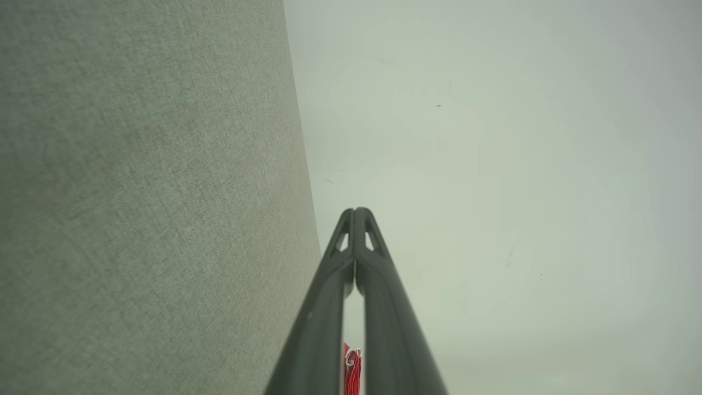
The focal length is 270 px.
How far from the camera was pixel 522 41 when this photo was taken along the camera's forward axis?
14.69 inches

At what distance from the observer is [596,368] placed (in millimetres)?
598

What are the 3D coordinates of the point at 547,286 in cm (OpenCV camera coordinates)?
(40.3, 15.9, 53.6)

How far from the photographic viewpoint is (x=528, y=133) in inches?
16.68

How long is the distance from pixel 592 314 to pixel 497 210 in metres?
0.337

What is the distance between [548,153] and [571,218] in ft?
0.431

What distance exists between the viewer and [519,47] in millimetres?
377

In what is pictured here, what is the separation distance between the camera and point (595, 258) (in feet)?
1.597

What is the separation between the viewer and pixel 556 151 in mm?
426

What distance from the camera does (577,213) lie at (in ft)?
1.503

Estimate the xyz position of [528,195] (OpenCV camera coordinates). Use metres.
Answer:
(0.313, -0.024, 0.466)

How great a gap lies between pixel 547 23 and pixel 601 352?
2.308 feet

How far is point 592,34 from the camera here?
35.2 cm

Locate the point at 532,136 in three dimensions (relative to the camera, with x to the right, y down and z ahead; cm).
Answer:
(29.3, -11.8, 42.4)

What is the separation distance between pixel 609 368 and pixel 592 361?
0.061 meters

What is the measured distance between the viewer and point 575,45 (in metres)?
0.360
